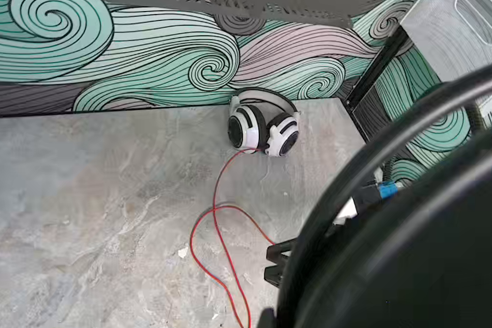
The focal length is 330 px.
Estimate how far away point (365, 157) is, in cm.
7.4
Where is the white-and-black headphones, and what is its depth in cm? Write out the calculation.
Pixel: (275, 137)
Opposite edges: (230, 114), (298, 129)
Apparent size = √((298 - 230)² + (129 - 114)²) = 70 px
Real size ≈ 15.2 cm
Depth = focal length · real size / apparent size = 330 · 15.2 / 70 = 71.7 cm
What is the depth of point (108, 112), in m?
0.672
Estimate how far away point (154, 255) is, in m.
0.551
